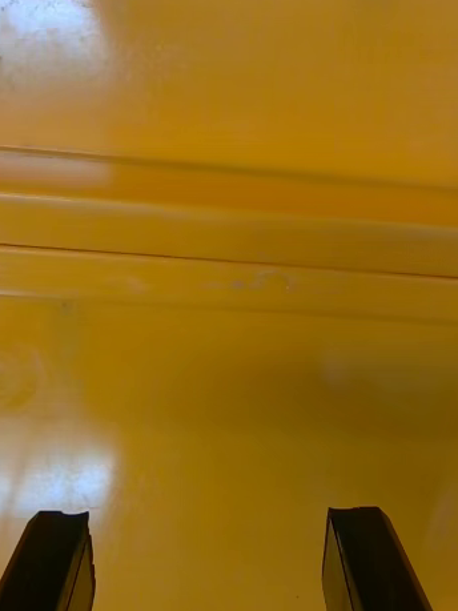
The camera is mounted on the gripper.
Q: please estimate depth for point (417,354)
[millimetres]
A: Approximately 238 mm.
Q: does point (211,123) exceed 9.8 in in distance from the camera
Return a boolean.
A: false
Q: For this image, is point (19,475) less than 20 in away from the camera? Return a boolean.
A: true
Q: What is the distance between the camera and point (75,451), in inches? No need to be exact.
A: Point (75,451) sits about 10 in away.
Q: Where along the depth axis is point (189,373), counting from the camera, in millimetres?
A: It's roughly 232 mm from the lens.
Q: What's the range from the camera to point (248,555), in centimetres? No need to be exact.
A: Depth: 27 cm.
